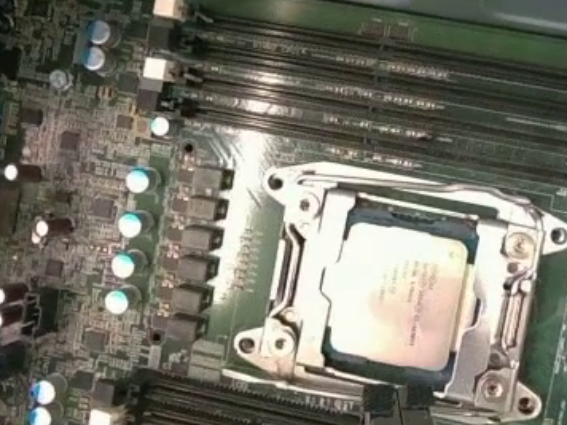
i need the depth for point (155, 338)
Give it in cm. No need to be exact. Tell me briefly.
It's about 23 centimeters away.
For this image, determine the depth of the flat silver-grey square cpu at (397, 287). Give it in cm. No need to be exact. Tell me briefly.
Estimated at 20 centimeters.
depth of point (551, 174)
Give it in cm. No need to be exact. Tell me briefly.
Roughly 19 centimeters.
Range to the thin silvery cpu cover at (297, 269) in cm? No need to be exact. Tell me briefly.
It's about 21 centimeters away.
